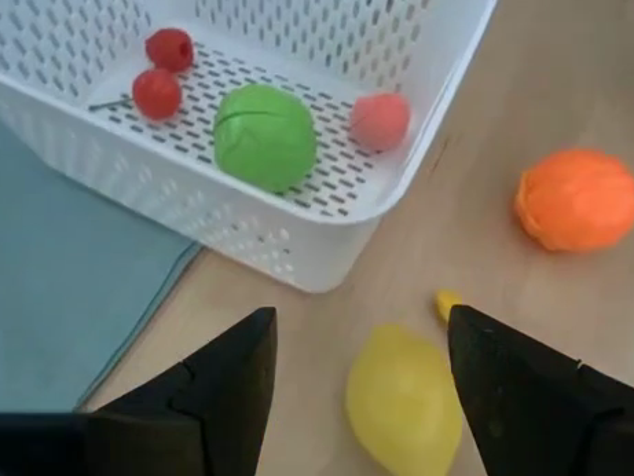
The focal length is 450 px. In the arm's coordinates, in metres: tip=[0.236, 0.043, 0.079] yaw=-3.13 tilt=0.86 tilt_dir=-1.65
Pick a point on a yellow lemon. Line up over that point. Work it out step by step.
Yellow lemon: pixel (400, 399)
Spot straight below the gripper: (317, 398)
Offset right in the picture ≈ 0.024 m
Offset up in the picture ≈ -0.007 m
Picture right, in the arm's axes = (cos(yaw), sin(yaw)) = (cos(-3.13), sin(-3.13)) = (-1.000, -0.012)
Picture up, in the arm's axes = (-sin(yaw), cos(yaw)) = (0.012, -1.000)
Move = offset right × picture right + offset up × picture up = 0.024 × (-1.000, -0.012) + (-0.007) × (0.012, -1.000) = (-0.024, 0.007) m
New position = tip + move = (0.236, 0.043) + (-0.024, 0.007) = (0.212, 0.050) m
Length of the move = √((-0.024)² + 0.007²) = 0.025 m
Already lined up (within 0.02 m)? 0.025 ≥ 0.02, so no
